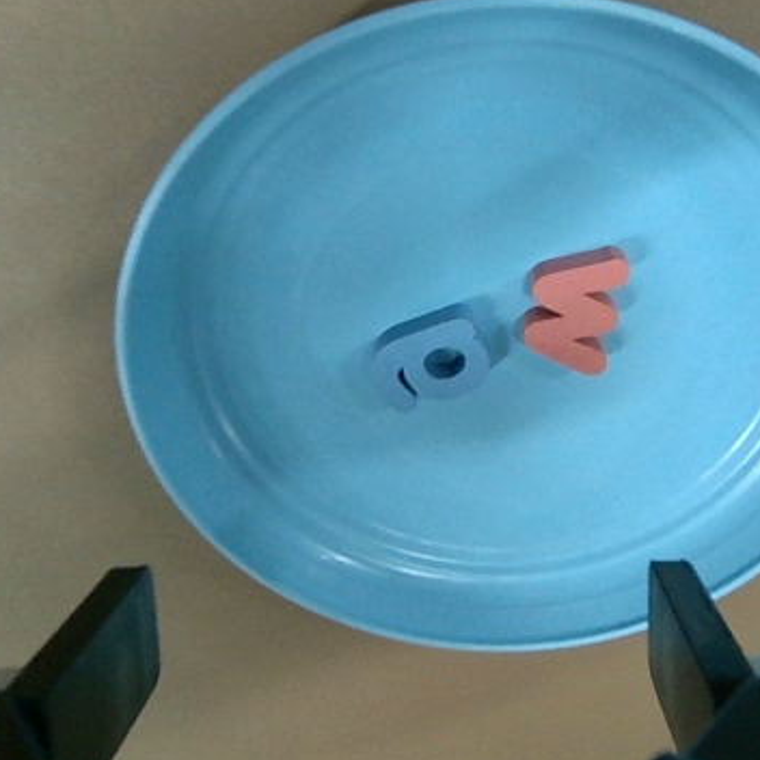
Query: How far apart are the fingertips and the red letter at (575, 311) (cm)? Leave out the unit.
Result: 8.4
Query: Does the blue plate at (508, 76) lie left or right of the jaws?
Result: right
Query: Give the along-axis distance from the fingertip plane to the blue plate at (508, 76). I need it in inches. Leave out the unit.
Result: 1.7
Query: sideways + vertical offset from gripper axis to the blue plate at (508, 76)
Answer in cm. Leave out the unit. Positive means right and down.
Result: (2.2, -10.1)
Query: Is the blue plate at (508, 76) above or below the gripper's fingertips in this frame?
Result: above
